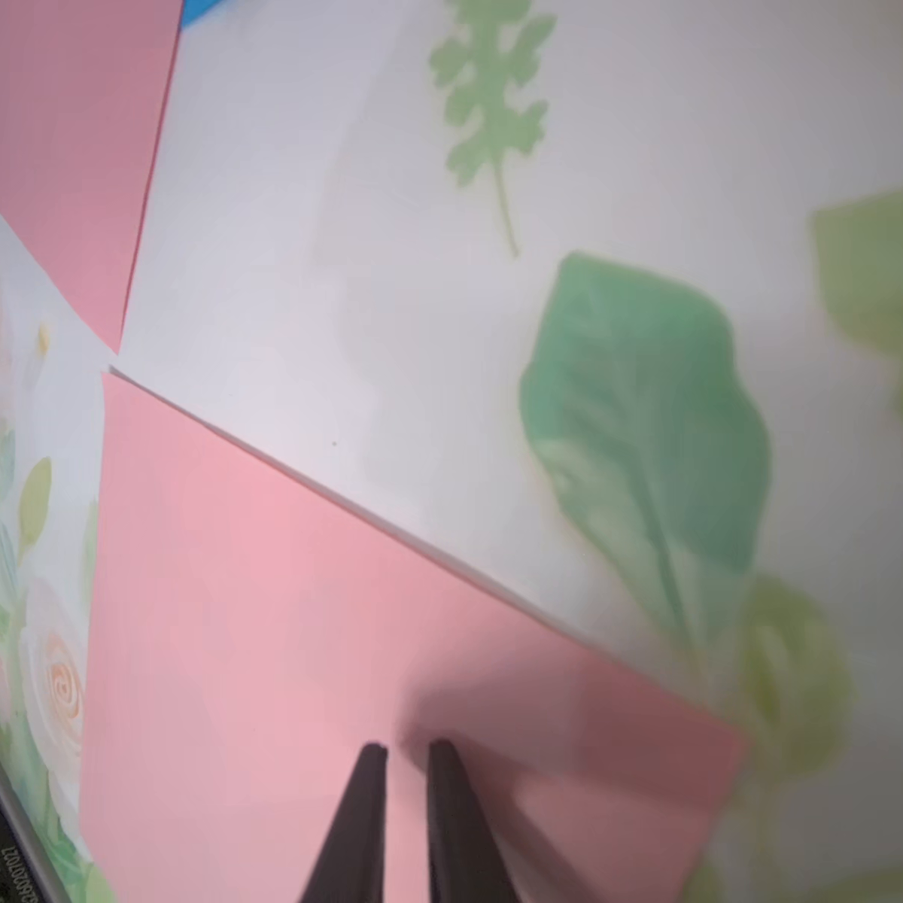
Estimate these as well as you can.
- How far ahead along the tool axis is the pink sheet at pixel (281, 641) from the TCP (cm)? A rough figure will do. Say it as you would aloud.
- Three centimetres.
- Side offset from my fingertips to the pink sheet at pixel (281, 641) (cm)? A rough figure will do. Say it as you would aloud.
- Three centimetres to the left.
